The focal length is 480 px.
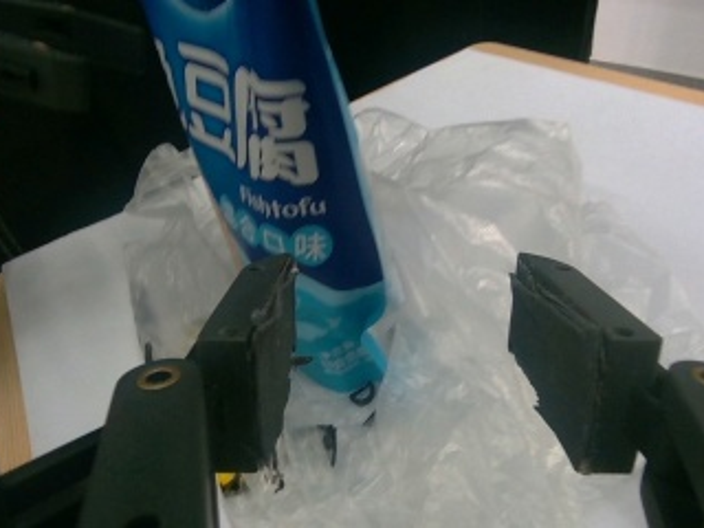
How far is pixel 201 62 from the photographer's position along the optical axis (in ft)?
0.552

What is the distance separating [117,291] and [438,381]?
0.236 m

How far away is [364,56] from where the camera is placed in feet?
4.517

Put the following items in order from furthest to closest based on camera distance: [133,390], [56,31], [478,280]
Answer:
[56,31], [478,280], [133,390]

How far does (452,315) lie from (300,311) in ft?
0.215

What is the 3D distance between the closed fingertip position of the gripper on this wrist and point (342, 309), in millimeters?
81

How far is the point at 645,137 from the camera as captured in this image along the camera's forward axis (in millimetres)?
349

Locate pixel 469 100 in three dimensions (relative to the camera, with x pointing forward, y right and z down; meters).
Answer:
(0.443, 0.110, -0.153)

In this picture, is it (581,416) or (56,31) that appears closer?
(581,416)

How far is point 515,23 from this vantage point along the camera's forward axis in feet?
4.235

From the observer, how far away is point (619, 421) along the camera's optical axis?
0.233 feet

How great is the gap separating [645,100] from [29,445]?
1.618 ft

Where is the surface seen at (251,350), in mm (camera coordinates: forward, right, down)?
(73, -15, 13)

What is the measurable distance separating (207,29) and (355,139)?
0.207ft

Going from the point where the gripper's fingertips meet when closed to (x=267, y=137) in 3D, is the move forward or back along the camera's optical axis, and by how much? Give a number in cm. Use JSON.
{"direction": "forward", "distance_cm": 3.3}

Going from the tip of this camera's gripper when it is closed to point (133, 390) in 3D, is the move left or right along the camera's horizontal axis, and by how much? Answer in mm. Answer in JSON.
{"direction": "left", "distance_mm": 42}

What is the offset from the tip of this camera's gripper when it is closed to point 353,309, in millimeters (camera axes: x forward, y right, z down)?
(78, -11, 11)

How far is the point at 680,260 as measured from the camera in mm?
261

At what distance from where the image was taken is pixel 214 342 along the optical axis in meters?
0.072

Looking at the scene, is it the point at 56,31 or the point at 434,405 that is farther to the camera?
the point at 56,31

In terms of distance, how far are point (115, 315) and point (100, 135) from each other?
0.927 meters

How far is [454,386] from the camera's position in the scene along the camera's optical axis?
0.219 metres

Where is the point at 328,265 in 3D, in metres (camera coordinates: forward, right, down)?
(0.175, -0.008, 0.000)

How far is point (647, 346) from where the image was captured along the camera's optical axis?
6.8cm

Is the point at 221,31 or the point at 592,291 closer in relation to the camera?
the point at 592,291

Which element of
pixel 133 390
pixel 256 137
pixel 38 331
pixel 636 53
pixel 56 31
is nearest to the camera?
pixel 133 390
